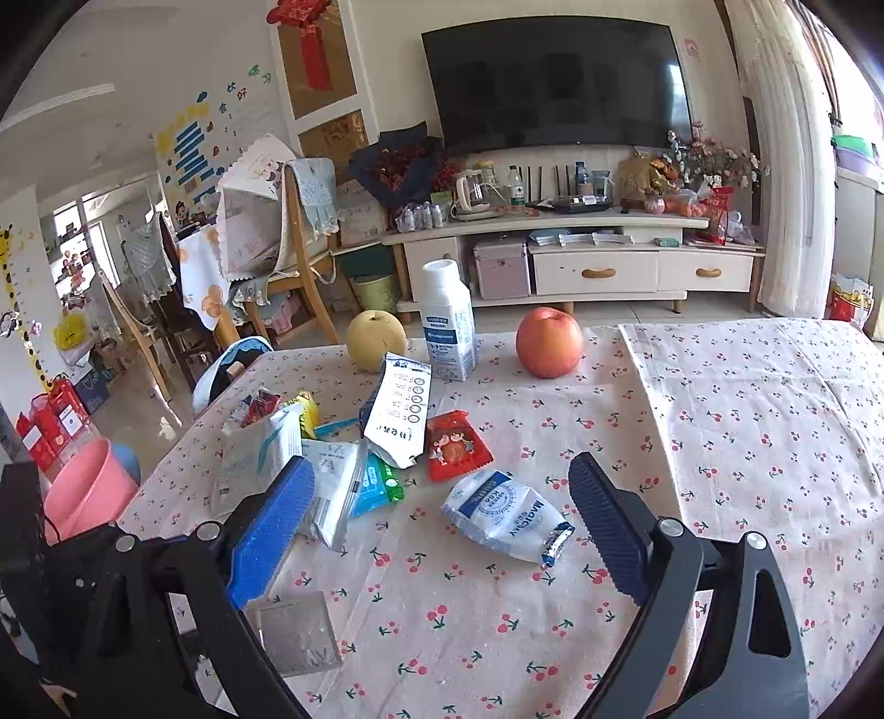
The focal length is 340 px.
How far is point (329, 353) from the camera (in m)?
0.538
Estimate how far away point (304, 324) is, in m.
1.893
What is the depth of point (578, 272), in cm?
130.7
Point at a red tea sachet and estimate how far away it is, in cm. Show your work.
Location: (456, 450)
Endpoints: (427, 452), (478, 435)
Apparent size = √((478 − 427)² + (452 − 435)²) = 54 px
Actual size ≈ 4.8 cm
Distance = focal length × actual size / apparent size = 340 × 4.8 / 54 = 30.2 cm
